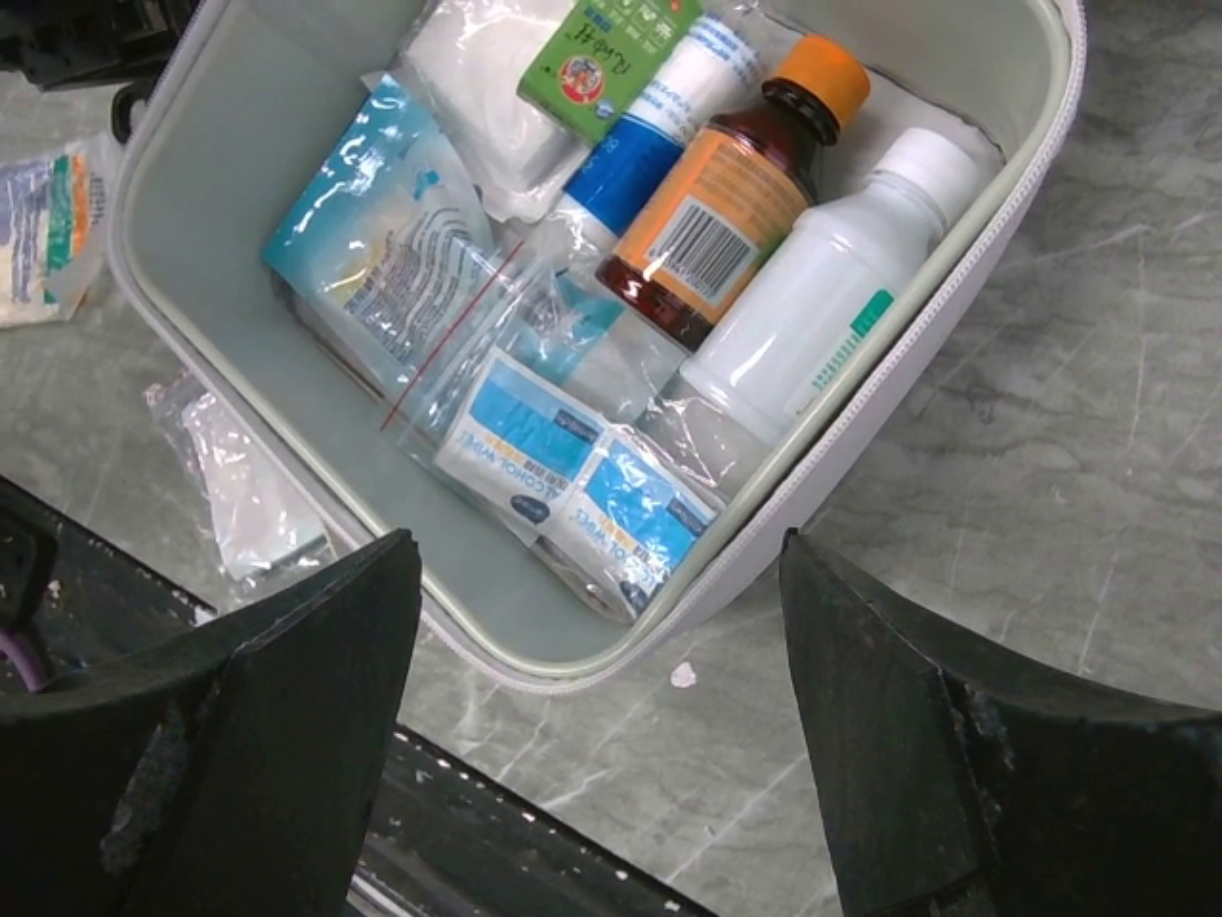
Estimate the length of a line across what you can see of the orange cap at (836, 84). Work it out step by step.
Physical span ≈ 2.6 cm
Edges: (792, 51), (861, 102)
Apparent span = √((861 - 792)² + (102 - 51)²) = 86 px
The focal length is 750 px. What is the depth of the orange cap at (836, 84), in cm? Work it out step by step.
Distance = focal length · physical span / apparent span = 750 · 2.6 / 86 = 22.7 cm
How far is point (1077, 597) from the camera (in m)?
0.231
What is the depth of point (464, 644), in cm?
21.0
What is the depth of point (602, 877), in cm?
27.7
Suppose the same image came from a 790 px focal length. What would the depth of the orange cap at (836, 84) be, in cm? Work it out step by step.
Distance = focal length · physical span / apparent span = 790 · 2.6 / 86 = 23.9 cm
